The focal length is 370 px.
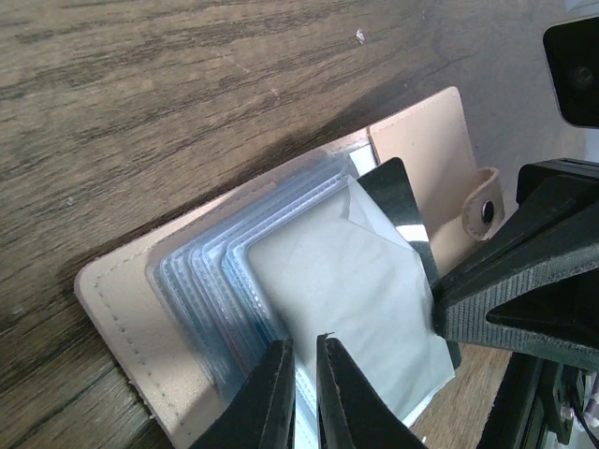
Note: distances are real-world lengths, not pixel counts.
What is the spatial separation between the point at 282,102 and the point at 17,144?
0.235 ft

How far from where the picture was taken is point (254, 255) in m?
0.090

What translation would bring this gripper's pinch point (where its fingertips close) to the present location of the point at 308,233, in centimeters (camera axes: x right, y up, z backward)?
(0.1, 3.3, -0.1)

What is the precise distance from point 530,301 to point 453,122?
7.7cm

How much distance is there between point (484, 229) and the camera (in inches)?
6.55

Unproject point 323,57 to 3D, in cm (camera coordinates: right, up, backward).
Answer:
(0.7, 6.1, -13.2)

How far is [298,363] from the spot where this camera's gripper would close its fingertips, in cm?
0.2

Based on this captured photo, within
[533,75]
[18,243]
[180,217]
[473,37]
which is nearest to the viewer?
[18,243]

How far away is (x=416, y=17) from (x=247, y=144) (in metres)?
0.130

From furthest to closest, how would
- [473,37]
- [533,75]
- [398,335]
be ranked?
[533,75], [473,37], [398,335]

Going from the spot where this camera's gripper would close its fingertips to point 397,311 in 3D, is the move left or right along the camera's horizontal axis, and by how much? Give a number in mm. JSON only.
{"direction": "right", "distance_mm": 29}

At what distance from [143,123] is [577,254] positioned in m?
0.127

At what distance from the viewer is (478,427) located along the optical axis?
21.1cm

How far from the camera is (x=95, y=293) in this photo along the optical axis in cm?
7.8

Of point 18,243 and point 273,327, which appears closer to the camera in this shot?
point 18,243

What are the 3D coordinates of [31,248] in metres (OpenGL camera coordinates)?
(-0.053, -0.004, -0.071)

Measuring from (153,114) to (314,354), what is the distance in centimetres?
7.2

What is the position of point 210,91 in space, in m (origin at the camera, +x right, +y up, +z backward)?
(-0.025, 0.037, -0.099)

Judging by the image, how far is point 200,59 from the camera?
0.098 m

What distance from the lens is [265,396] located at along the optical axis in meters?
0.063

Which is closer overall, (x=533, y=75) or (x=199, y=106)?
(x=199, y=106)

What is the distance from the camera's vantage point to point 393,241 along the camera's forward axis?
0.112 meters

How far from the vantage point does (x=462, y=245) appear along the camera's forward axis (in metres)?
0.159

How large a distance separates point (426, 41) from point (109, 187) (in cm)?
17.3

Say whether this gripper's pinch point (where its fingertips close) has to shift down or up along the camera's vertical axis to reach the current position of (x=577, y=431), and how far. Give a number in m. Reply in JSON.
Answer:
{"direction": "down", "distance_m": 0.146}

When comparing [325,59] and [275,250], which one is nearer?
[275,250]

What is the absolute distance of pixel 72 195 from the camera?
0.249 feet
